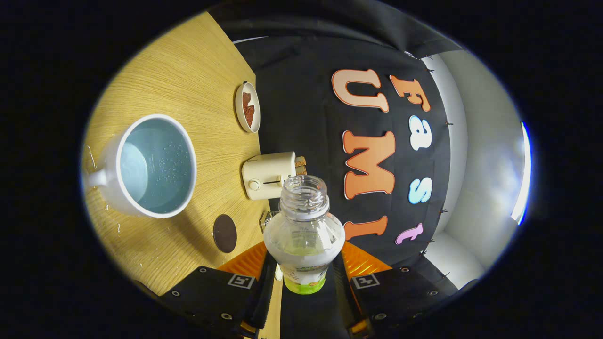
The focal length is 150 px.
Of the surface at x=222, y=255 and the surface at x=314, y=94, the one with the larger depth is the surface at x=314, y=94.
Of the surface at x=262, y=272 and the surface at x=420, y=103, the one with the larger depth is the surface at x=420, y=103.
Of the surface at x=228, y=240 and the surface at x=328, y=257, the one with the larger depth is the surface at x=228, y=240.
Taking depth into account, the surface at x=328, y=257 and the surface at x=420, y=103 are 43.5 in apart.
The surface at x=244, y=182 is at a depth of 15.0 in.
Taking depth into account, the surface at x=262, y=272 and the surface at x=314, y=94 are 29.1 in apart.
